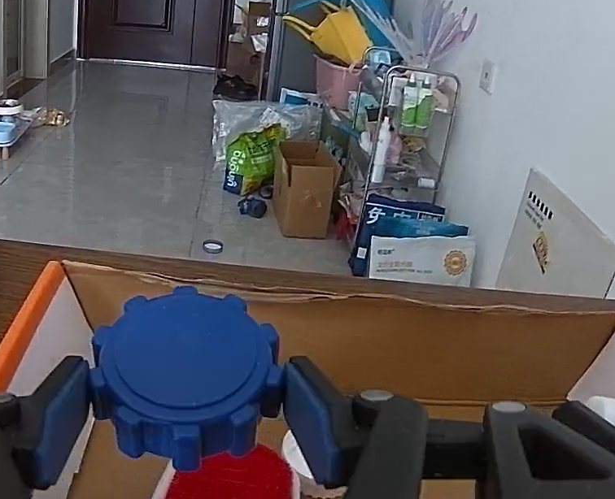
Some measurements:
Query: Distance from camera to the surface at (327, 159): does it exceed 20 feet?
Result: no
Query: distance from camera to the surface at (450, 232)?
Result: 5.6 feet
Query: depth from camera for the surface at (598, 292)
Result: 3.5 feet
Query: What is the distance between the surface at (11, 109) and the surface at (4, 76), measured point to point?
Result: 2.1 feet
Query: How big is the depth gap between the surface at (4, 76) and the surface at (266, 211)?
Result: 2.2 feet
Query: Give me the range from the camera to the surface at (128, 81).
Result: 12.6 feet
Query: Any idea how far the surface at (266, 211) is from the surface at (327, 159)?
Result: 1.1 feet
